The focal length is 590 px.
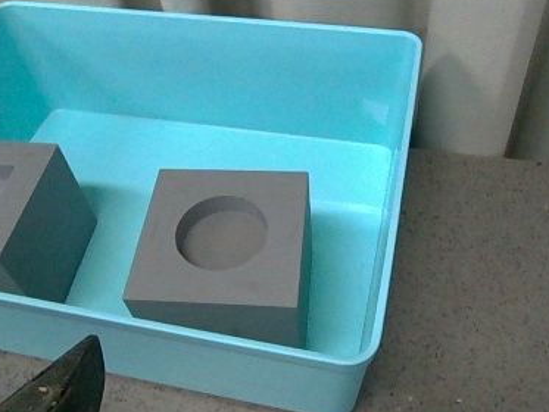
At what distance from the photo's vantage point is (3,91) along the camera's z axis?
46.0cm

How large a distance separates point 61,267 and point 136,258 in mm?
97

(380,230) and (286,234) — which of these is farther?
(380,230)

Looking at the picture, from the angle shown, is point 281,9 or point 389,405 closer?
point 389,405

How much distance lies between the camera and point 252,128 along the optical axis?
47.9 centimetres

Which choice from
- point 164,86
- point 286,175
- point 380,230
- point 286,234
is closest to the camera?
point 286,234

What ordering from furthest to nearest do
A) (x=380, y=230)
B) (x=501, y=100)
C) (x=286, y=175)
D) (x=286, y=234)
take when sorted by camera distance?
(x=501, y=100) → (x=380, y=230) → (x=286, y=175) → (x=286, y=234)

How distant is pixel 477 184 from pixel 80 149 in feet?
1.03

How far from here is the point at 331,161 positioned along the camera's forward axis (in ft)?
1.48

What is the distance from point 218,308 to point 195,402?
0.272ft

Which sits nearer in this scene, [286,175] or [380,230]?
[286,175]

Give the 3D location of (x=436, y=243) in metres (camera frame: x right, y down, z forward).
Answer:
(0.111, 0.026, 0.399)

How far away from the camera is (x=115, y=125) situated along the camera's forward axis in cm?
49.6

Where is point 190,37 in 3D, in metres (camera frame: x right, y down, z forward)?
(-0.061, -0.122, 0.427)

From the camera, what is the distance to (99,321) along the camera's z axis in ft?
0.89

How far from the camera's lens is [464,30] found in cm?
37.9

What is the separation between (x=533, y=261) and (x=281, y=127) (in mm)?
211

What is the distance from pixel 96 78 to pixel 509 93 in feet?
1.04

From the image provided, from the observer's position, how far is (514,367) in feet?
1.11

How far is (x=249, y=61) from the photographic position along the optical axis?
430 millimetres

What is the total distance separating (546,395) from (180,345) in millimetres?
209

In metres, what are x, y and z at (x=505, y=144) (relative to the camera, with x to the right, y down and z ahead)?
(0.179, -0.047, 0.452)

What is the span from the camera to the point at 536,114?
1.489ft
